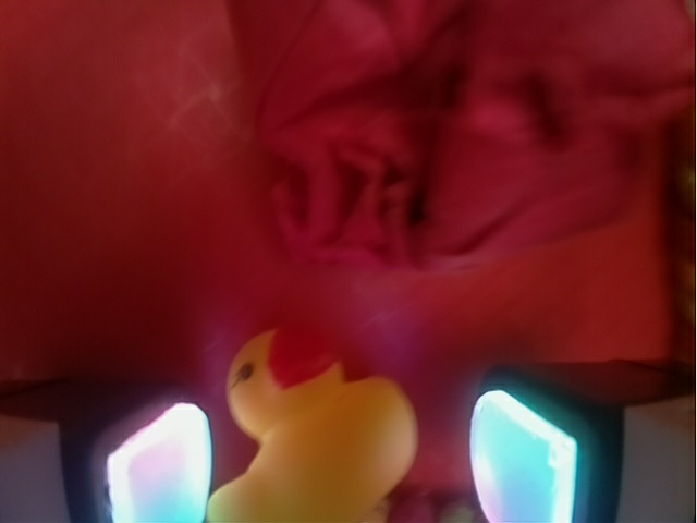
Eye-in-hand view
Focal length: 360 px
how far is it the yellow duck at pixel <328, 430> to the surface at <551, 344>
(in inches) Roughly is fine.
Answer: 2 in.
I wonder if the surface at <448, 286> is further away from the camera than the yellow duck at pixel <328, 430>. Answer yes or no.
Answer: Yes.
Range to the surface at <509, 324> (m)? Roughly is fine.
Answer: 0.07 m.
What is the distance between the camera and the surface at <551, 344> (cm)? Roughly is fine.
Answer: 8 cm.
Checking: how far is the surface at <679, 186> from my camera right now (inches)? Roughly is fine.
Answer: 3 in.
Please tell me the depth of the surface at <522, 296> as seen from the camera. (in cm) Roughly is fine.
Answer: 7 cm.
